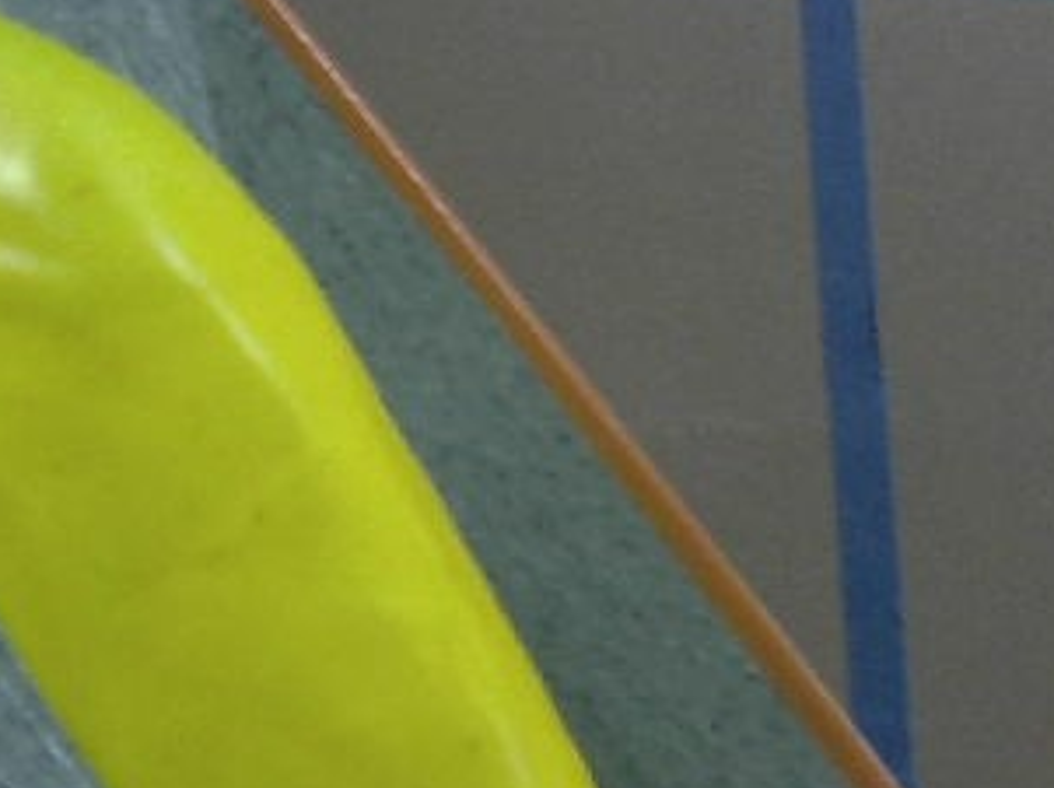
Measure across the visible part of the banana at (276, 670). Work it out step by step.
Physical size ≈ 4.3 cm
Edge pixels: (93, 761), (479, 571)
Size in the image = √((479 - 93)² + (761 - 571)²) = 430 px
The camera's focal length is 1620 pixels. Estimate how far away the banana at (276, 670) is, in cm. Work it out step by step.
Distance from the camera = focal length · physical size / size in the image = 1620 · 4.3 / 430 = 16.2 cm
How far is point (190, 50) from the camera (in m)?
0.190
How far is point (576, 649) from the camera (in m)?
0.199
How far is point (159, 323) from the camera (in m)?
0.157
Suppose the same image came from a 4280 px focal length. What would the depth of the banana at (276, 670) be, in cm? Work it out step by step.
Distance from the camera = focal length · physical size / size in the image = 4280 · 4.3 / 430 = 42.8 cm
